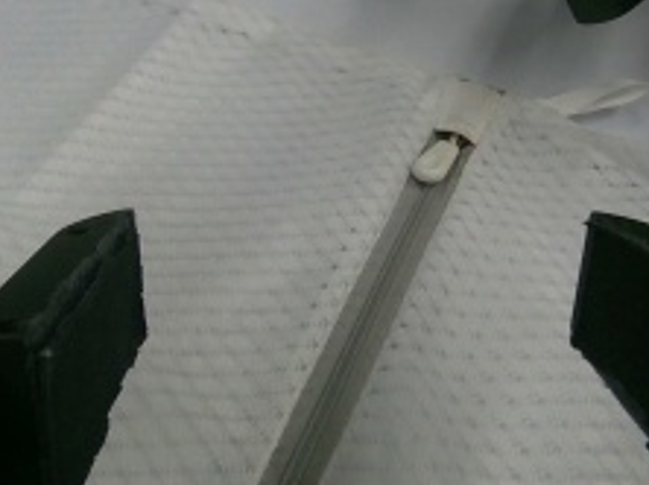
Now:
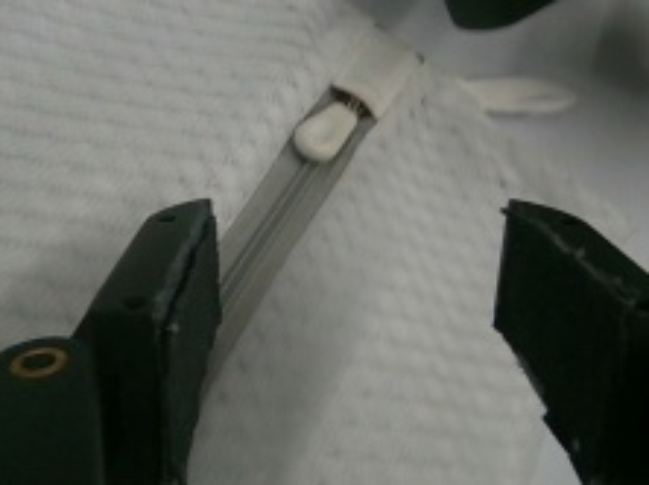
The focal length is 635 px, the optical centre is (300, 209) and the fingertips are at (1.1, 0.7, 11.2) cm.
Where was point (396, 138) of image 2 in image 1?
[494, 154]
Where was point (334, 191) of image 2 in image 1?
[451, 202]
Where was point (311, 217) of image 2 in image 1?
[436, 223]
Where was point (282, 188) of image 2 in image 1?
[410, 207]
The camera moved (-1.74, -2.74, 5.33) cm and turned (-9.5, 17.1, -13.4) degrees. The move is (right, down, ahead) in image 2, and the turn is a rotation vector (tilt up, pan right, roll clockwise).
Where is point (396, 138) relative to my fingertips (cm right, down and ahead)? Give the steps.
Same point in image 1: (494, 154)
Lens distortion: small
Corrected for the turn = (494, 154) rotated by (9.5, -17.1, 13.4) degrees = (322, 75)
Shift in x = 322 - 396 = -74 px
Pixels from centre = 322 - 300 = 22 px
Depth = (focal length · move right - pixels from centre · move ahead) / shift = (635 · (-1.74) - 22 · 5.33) / (-74) = (-1104.9 - 117.26) / (-74) = -1222.16 / (-74) = 16.5 cm
Right of the camera = (x - centre x) · depth / focal length = (396 - 300) · 16.5 / 635 = 2.5 cm
Down from the camera = (y - centre y) · depth / focal length = (138 - 209) · 16.5 / 635 = -1.8 cm
Offset = (right, down, depth) - fingertips = (2.5, -1.8, 16.5) - (1.1, 0.7, 11.2) = (1.4, -2.5, 5.3) cm
Between the fingers? no
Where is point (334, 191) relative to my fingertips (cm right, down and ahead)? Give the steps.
Same point in image 1: (451, 202)
Lens distortion: small
Corrected for the turn = (451, 202) rotated by (9.5, -17.1, 13.4) degrees = (270, 110)
Shift in y = 110 - 191 = -81 px
Pixels from centre = 110 - 209 = -99 px
Depth = (focal length · move down - pixels from centre · move ahead) / shift = (635 · (-2.74) - (-99) · 5.33) / (-81) = (-1739.9 - (-527.67)) / (-81) = -1212.23 / (-81) = 15.0 cm
Right of the camera = (x - centre x) · depth / focal length = (334 - 300) · 15.0 / 635 = 0.8 cm
Down from the camera = (y - centre y) · depth / focal length = (191 - 209) · 15.0 / 635 = -0.4 cm
Offset = (right, down, depth) - fingertips = (0.8, -0.4, 15.0) - (1.1, 0.7, 11.2) = (-0.3, -1.1, 3.8) cm
Between the fingers? no
